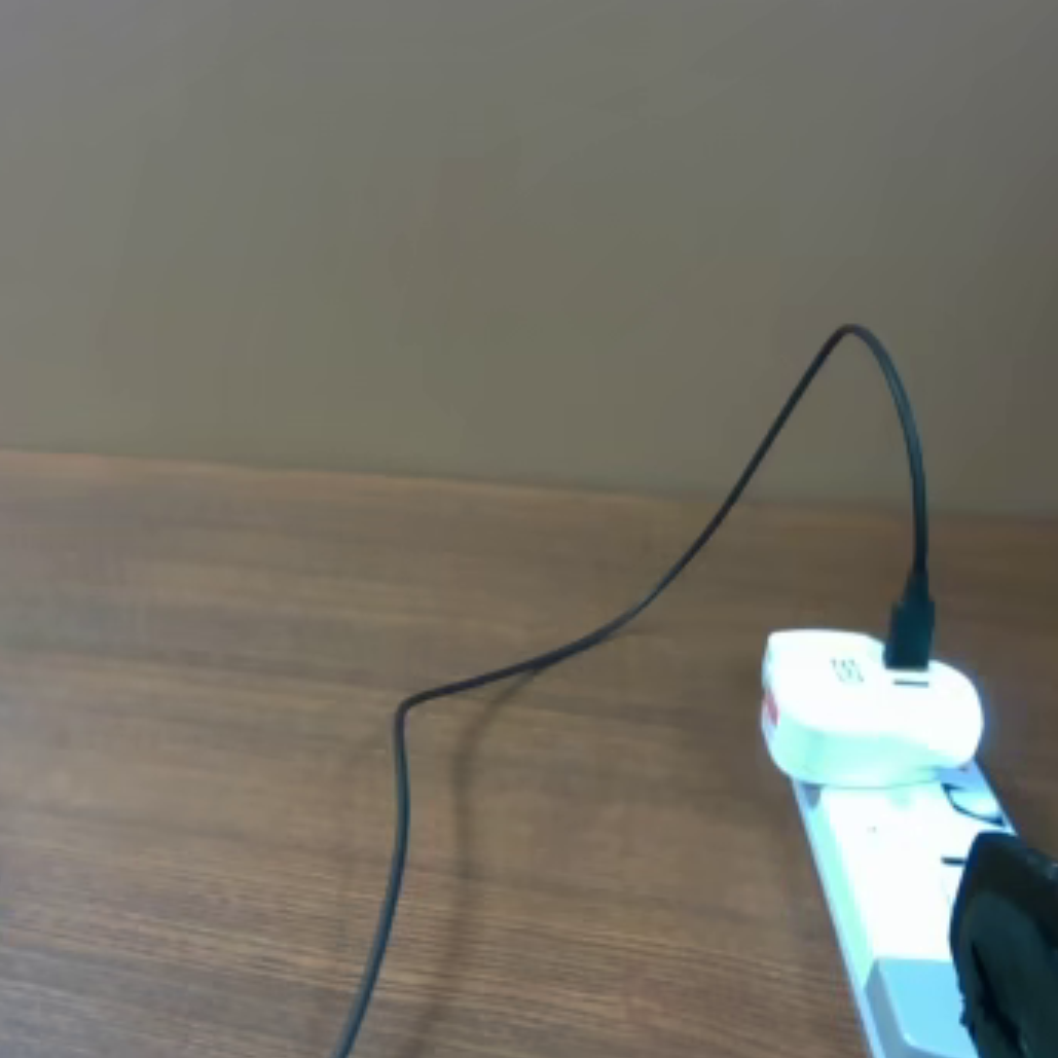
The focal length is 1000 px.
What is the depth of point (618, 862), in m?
0.34
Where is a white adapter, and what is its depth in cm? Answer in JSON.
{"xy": [871, 726], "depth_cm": 33.0}
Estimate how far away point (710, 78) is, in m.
0.53
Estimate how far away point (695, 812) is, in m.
0.36
